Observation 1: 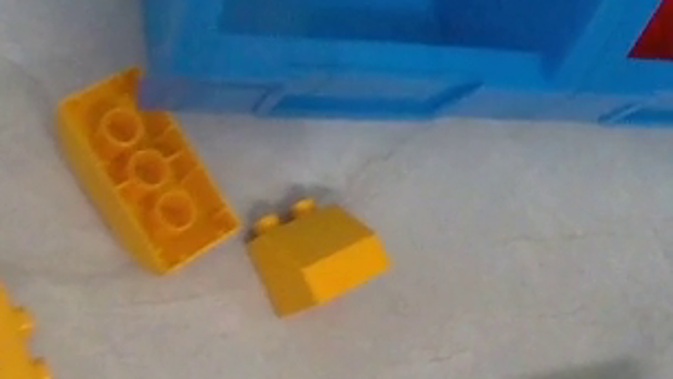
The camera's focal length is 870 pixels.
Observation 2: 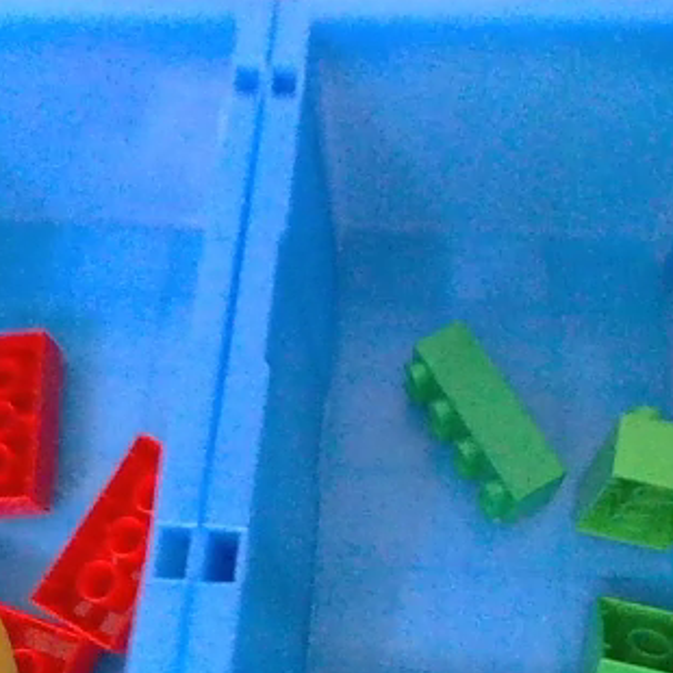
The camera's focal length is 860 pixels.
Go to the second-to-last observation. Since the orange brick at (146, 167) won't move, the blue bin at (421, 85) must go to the left in the image to meet it.
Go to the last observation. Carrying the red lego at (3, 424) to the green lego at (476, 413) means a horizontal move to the right in the frame.
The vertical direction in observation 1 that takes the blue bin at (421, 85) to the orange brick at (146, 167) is down.
